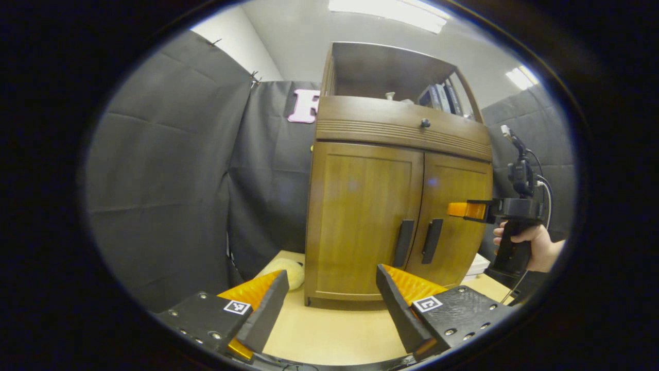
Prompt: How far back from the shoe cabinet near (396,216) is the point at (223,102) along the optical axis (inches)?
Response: Around 18.1 inches.

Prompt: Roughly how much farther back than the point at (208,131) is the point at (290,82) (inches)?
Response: Around 12.3 inches.

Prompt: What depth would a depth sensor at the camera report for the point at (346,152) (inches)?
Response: Around 14.4 inches.

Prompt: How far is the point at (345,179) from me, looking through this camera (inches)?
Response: Around 14.4 inches.

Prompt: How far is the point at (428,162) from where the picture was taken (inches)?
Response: Around 13.8 inches.

